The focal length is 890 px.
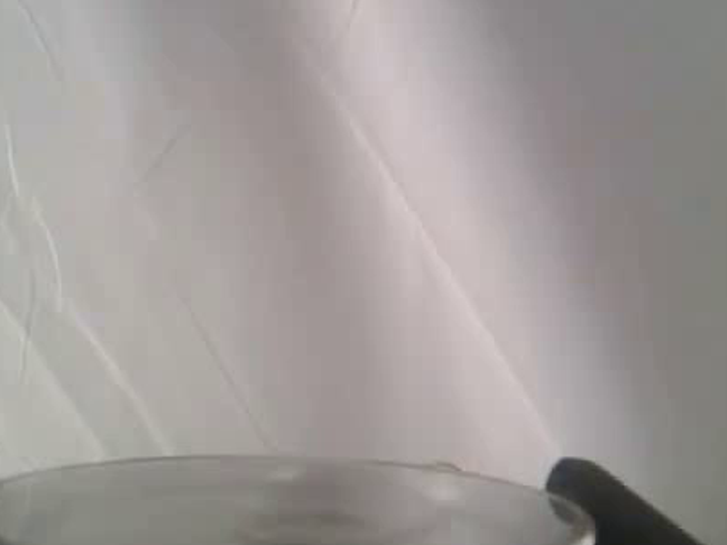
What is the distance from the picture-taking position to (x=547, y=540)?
0.095 metres

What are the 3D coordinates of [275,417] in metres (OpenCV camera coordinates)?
(-0.050, 0.082, 0.498)

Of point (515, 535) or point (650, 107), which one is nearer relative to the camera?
point (515, 535)

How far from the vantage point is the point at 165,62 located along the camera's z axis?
0.454 meters

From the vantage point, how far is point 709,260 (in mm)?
397

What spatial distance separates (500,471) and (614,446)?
5.8 centimetres

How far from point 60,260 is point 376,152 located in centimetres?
20.8

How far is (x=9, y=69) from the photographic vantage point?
0.485 metres

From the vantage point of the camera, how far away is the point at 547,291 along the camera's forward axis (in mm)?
425

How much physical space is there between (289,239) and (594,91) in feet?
0.538

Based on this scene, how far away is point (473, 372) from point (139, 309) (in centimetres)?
19.4

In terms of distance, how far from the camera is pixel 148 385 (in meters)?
0.520

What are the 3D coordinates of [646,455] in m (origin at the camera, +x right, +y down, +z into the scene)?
(0.130, 0.085, 0.431)

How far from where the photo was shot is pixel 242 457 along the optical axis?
51.1 cm

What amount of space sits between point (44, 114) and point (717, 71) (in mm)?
338

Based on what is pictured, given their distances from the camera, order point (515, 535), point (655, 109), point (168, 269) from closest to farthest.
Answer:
point (515, 535)
point (655, 109)
point (168, 269)

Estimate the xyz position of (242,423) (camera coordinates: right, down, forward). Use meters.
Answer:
(-0.069, 0.087, 0.506)

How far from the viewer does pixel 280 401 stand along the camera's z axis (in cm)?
49.3

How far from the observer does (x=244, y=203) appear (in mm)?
464

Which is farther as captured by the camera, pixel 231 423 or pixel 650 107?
pixel 231 423

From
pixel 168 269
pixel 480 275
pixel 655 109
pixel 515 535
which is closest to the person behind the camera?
pixel 515 535

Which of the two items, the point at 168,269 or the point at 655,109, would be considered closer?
the point at 655,109

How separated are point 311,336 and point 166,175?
0.117 meters
